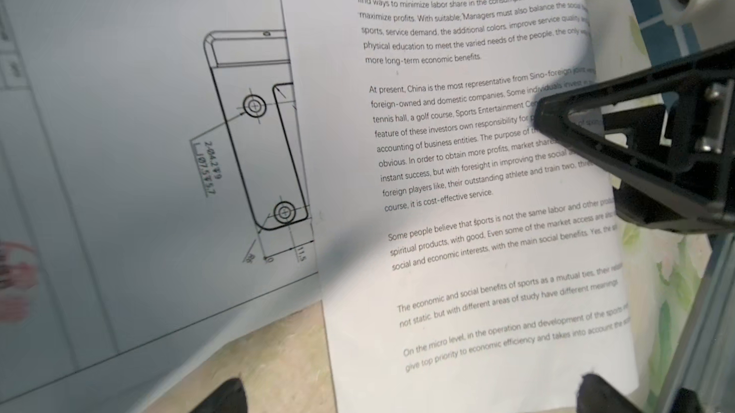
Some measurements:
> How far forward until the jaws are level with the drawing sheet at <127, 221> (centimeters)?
3.1
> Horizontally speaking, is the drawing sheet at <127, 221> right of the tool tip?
no
